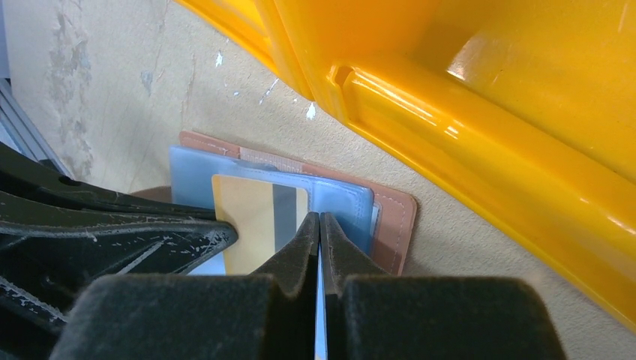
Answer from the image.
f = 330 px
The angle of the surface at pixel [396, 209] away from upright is 87 deg.
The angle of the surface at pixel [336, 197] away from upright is 84 deg.
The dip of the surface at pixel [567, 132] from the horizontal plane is 1 deg.
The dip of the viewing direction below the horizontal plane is 51 deg.
